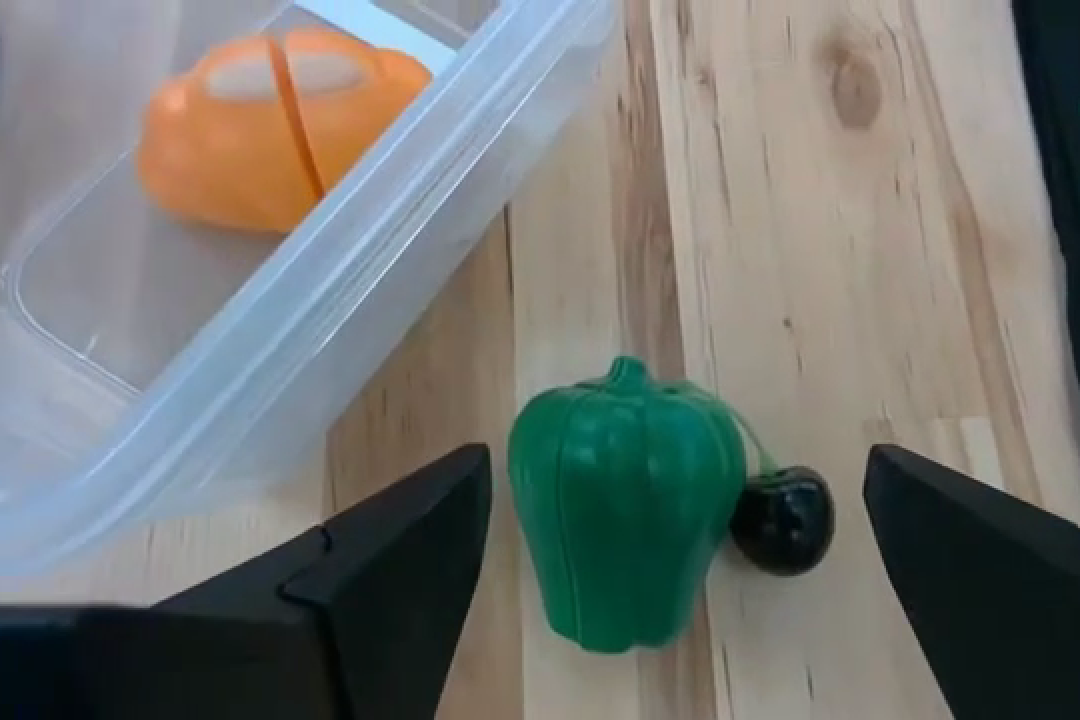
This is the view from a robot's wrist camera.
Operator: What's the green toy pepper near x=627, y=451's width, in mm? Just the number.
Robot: 46
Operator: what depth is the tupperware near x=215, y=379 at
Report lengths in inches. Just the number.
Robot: 3.3
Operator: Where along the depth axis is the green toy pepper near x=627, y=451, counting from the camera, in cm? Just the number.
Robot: 12.0
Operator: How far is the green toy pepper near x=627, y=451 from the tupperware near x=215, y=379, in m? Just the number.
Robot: 0.066
